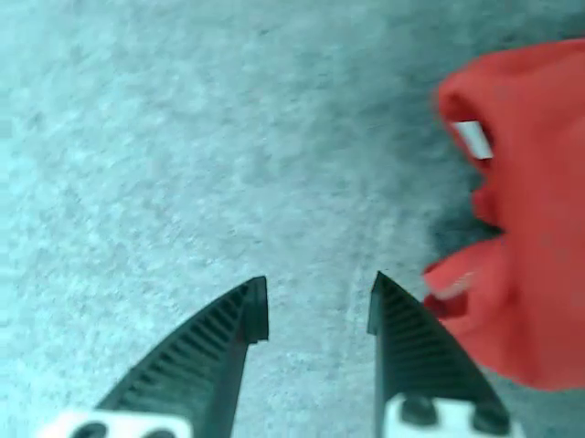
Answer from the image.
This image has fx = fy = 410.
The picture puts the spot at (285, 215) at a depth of 209 mm.
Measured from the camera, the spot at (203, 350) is 96 mm away.
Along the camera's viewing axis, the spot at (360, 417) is 235 mm out.
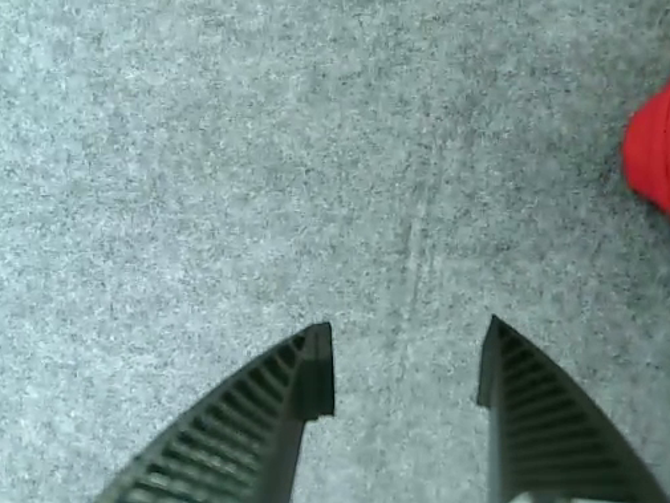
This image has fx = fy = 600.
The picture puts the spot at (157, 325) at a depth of 294 mm.
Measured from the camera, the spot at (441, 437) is 264 mm away.
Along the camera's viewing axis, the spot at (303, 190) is 278 mm out.
